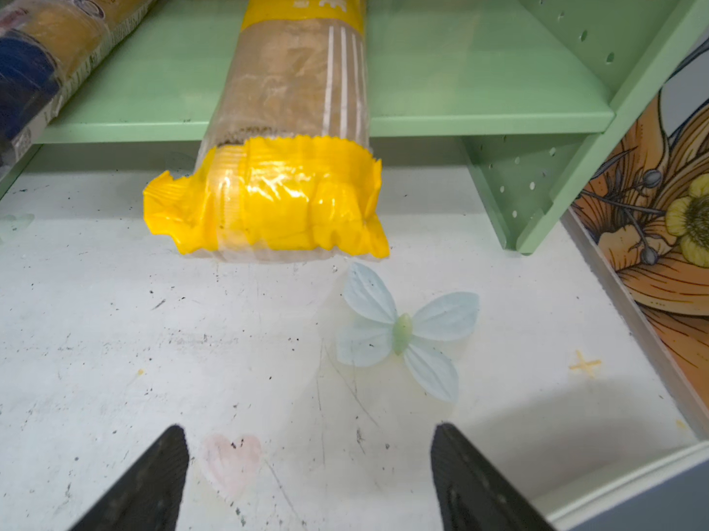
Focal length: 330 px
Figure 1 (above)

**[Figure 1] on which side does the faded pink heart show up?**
left

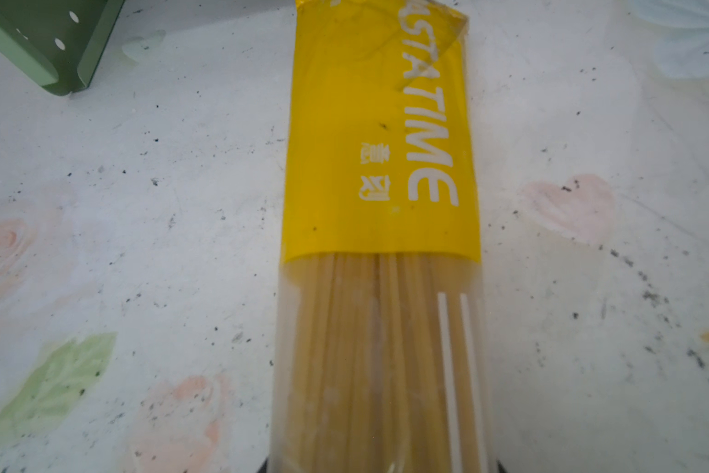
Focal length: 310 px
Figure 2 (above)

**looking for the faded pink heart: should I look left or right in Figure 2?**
right

